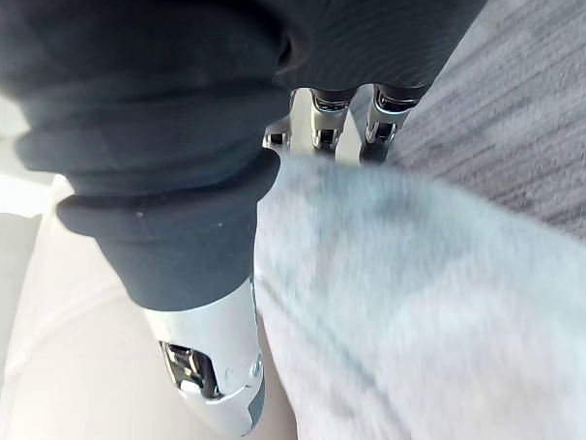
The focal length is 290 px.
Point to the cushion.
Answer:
(413, 308)

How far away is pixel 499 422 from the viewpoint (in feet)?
0.290

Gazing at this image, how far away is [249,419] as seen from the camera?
0.269 ft

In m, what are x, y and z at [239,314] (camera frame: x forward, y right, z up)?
(0.068, -0.013, -0.022)

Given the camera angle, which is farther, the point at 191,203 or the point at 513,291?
the point at 513,291

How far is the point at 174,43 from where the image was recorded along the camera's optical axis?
0.124ft

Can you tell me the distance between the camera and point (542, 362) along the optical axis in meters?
0.094

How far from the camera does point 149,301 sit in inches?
2.37

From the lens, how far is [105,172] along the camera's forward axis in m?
0.046

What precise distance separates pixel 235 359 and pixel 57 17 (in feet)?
0.231

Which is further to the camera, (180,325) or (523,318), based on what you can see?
(523,318)

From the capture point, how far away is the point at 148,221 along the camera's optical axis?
0.050 metres

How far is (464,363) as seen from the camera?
0.320 feet

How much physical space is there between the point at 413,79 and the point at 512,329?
0.290ft

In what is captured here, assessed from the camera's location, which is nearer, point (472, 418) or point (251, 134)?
point (251, 134)

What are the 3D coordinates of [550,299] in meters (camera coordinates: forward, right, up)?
(0.105, 0.091, -0.028)

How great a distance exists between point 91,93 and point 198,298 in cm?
4.1
